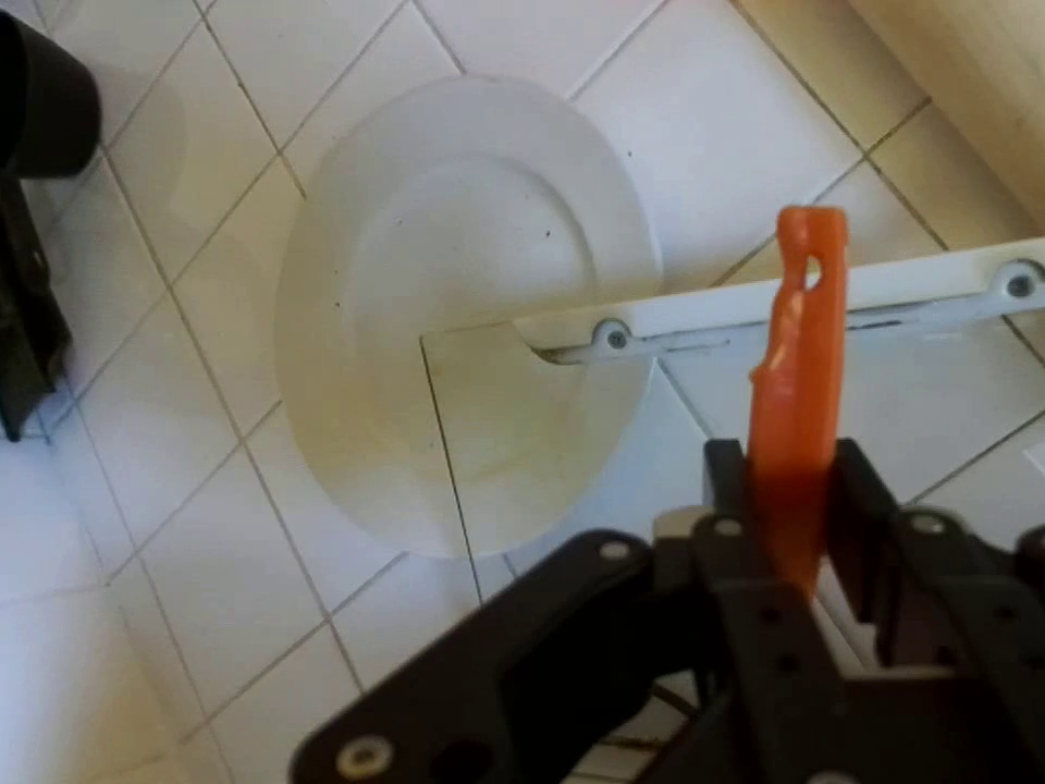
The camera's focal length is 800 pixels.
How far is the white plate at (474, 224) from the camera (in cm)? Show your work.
Actual size ≈ 21.1 cm
Edge pixels: (438, 556), (492, 80)
Size in the image = sqrt((492 - 438)^2 + (556 - 80)^2) = 479 px
Distance = focal length * actual size / size in the image = 800 * 21.1 / 479 = 35.2 cm
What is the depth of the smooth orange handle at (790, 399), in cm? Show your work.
Actual size ≈ 1.7 cm
Edge pixels: (752, 396), (838, 404)
Size in the image = sqrt((838 - 752)^2 + (404 - 396)^2) = 86 px
Distance = focal length * actual size / size in the image = 800 * 1.7 / 86 = 15.8 cm
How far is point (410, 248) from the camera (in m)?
0.380
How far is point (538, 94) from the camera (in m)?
0.336
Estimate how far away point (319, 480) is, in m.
0.384
